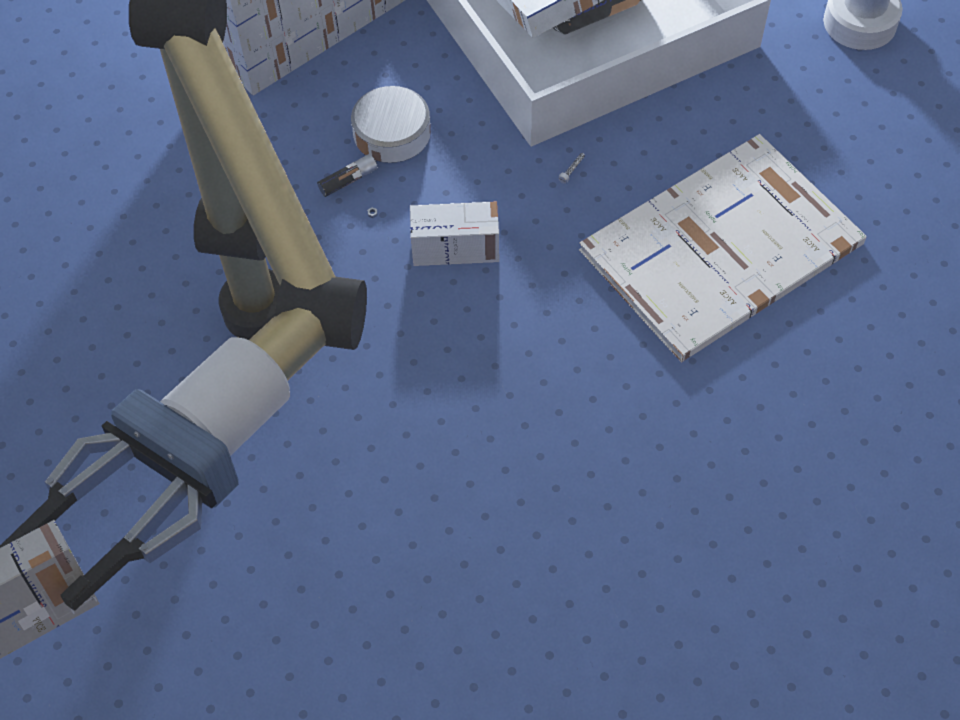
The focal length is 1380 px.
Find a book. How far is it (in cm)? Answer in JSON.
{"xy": [721, 246], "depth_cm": 142.1}
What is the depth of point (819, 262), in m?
1.409
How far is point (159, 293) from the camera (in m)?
1.420
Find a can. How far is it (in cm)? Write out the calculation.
Position in the image: (391, 124)
Edge pixels: (352, 124), (429, 124)
Size in pixels = 429 - 352 = 77 px
Physical size ≈ 8.3 cm
Distance from the camera = focal length × physical size / size in pixels = 1380 × 8.3 / 77 = 148.8 cm
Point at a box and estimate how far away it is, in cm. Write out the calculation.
Position in the image: (454, 233)
Edge pixels: (411, 235), (498, 231)
Size in pixels = √((498 - 411)² + (235 - 231)²) = 87 px
Physical size ≈ 8.7 cm
Distance from the camera = focal length × physical size / size in pixels = 1380 × 8.7 / 87 = 138.0 cm
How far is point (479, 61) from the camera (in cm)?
154.3
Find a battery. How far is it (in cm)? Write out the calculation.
Position in the image: (347, 175)
Edge pixels: (320, 189), (374, 160)
Size in pixels = √((374 - 320)² + (189 - 160)²) = 61 px
Physical size ≈ 6.6 cm
Distance from the camera = focal length × physical size / size in pixels = 1380 × 6.6 / 61 = 149.3 cm
